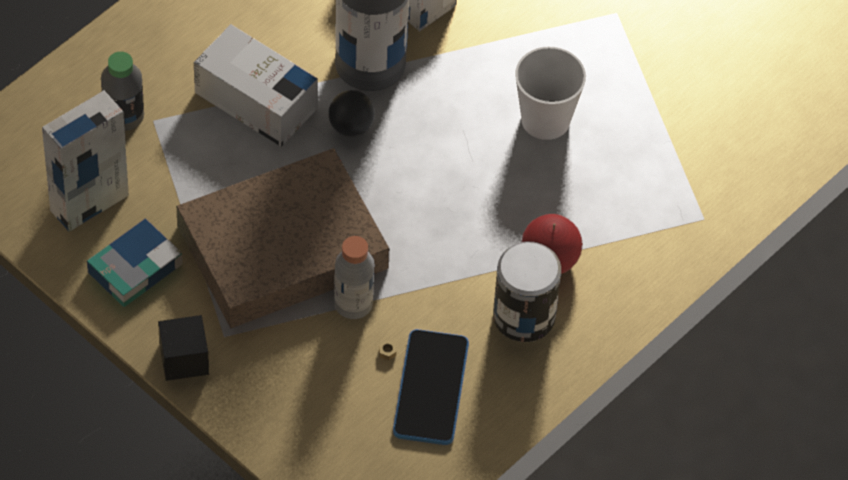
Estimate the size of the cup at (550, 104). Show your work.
True size ≈ 11.3 cm
Opposite edges: (550, 46), (550, 138)
Size in pixels = 138 - 46 = 92 px
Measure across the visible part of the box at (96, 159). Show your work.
True size ≈ 9.7 cm
Opposite edges: (46, 165), (125, 157)
Size in pixels = √((125 - 46)² + (165 - 157)²) = 79 px
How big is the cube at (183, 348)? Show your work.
True size ≈ 7.0 cm
Opposite edges: (179, 318), (188, 377)
Size in pixels = √((188 - 179)² + (377 - 318)²) = 60 px
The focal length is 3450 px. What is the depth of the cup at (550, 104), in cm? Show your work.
Depth = focal length · true size / size in pixels = 3450 · 11.3 / 92 = 423.8 cm
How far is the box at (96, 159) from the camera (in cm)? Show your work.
Depth = focal length · true size / size in pixels = 3450 · 9.7 / 79 = 423.6 cm
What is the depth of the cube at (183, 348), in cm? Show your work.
Depth = focal length · true size / size in pixels = 3450 · 7.0 / 60 = 402.5 cm
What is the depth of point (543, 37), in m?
4.302
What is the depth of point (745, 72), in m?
4.282
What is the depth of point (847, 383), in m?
4.259
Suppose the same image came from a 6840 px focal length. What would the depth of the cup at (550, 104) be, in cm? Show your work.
Depth = focal length · true size / size in pixels = 6840 · 11.3 / 92 = 840.1 cm
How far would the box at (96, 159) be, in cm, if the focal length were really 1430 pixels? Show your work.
Depth = focal length · true size / size in pixels = 1430 · 9.7 / 79 = 175.6 cm
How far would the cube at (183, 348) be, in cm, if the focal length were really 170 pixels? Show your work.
Depth = focal length · true size / size in pixels = 170 · 7.0 / 60 = 19.8 cm
